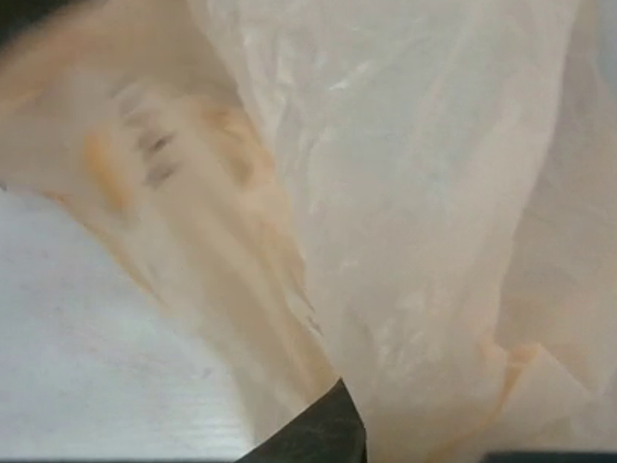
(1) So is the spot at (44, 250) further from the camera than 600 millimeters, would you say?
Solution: No
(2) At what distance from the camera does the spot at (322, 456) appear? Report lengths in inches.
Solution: 3.1 inches
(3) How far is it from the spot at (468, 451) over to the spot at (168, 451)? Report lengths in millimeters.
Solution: 256 millimeters
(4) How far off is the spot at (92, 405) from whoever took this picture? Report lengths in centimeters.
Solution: 32.1 centimeters
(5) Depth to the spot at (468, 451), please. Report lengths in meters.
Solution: 0.078 meters
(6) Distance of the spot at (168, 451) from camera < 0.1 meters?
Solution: No
